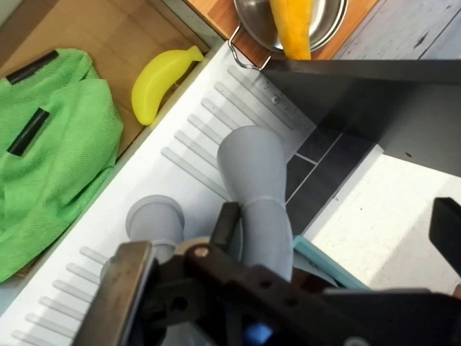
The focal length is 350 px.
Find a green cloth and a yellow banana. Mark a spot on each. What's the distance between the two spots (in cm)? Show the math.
Green cloth: pixel (35, 189), depth ≈ 34.8 cm
Yellow banana: pixel (167, 66), depth ≈ 36.4 cm
Offset across the image ≈ 17.8 cm
Depth offset = 36.4 - 34.8 = 1.6 cm
Total distance = √(offset across the image² + depth offset²) = √(17.8² + 1.6²) = 17.9 cm
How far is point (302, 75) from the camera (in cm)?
24.4
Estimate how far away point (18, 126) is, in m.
0.34
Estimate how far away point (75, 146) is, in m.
0.33
